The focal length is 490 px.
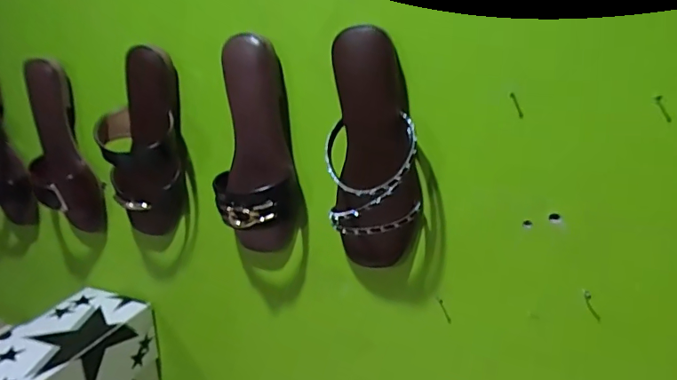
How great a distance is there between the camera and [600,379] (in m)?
0.502

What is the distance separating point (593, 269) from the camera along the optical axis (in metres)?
0.474

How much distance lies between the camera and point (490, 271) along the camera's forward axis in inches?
20.15

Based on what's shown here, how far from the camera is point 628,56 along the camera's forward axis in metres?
0.410

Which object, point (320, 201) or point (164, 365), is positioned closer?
point (320, 201)

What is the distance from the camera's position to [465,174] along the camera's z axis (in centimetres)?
49.2

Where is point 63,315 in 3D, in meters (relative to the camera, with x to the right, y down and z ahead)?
(-0.383, 0.175, 0.688)

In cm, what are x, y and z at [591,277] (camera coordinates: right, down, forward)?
(24.4, 8.5, 47.7)

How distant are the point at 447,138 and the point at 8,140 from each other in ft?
2.053

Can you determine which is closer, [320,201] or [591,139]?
[591,139]

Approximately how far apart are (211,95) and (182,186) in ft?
0.448

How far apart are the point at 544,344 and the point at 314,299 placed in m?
0.266

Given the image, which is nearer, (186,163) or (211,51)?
(211,51)

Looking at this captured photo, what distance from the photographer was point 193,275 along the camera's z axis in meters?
0.691

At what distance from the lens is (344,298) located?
0.602 m

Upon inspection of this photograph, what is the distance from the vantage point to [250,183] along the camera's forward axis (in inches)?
21.92

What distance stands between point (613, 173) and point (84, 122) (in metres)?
0.621

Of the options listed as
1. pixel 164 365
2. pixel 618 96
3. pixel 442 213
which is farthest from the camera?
pixel 164 365

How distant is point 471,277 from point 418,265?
0.057 m

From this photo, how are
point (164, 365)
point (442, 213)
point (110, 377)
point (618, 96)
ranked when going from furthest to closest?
point (164, 365), point (110, 377), point (442, 213), point (618, 96)

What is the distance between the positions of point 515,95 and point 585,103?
2.32 inches

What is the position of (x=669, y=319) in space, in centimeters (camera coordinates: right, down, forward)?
(30.8, 12.0, 45.9)

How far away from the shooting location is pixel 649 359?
0.474 metres
